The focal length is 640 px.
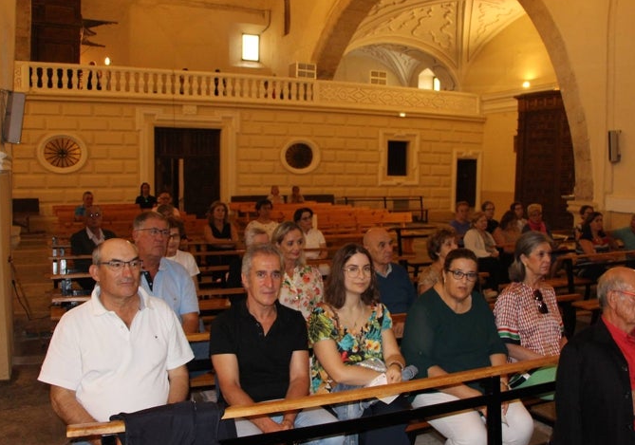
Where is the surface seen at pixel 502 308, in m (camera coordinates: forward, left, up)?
(3.64, -1.05, -0.49)

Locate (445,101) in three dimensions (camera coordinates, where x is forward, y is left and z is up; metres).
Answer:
(19.96, -3.96, 3.72)

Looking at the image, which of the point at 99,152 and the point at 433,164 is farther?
the point at 433,164

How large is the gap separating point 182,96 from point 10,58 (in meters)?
9.52

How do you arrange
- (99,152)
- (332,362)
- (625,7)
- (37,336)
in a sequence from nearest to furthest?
(332,362)
(37,336)
(625,7)
(99,152)

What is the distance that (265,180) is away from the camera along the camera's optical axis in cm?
1742

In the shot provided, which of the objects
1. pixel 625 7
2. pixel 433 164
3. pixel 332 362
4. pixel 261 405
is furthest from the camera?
pixel 433 164

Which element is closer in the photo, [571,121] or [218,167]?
[571,121]

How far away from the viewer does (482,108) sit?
2063cm

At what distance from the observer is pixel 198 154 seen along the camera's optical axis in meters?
17.1

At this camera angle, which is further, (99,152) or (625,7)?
(99,152)

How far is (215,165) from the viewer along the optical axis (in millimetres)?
17285

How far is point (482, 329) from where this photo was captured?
3.39m

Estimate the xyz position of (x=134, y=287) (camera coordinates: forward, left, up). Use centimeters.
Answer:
(277, 79, -28)

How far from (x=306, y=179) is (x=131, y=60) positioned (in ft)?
25.2

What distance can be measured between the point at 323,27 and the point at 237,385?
16.9 m

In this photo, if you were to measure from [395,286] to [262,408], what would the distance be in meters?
2.63

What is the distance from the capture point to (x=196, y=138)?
1703 cm

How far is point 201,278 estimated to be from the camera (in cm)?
845

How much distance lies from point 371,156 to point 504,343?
50.9 feet

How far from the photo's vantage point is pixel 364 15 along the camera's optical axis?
17.8 metres

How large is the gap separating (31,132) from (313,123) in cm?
715

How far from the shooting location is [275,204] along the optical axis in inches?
554
